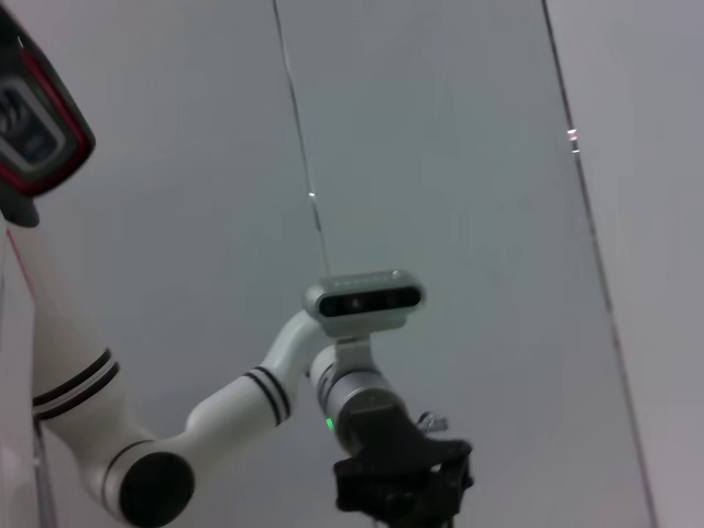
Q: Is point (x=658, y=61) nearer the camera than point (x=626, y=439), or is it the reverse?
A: Comparing how far point (x=658, y=61) and point (x=626, y=439) are from the camera, the nearer is point (x=658, y=61).
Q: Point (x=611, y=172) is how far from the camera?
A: In this image, the depth of point (x=611, y=172) is roughly 90.4 centimetres.
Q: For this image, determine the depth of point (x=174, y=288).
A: Point (x=174, y=288) has a depth from the camera of 85.3 centimetres.
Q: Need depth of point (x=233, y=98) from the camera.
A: The picture puts point (x=233, y=98) at a depth of 88.4 centimetres.
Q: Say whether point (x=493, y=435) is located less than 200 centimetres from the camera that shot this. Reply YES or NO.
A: YES
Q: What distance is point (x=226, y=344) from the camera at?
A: From the lens, point (x=226, y=344) is about 86.1 centimetres away.
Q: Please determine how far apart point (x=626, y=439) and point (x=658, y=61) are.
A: Point (x=626, y=439) and point (x=658, y=61) sit about 51.2 centimetres from each other.
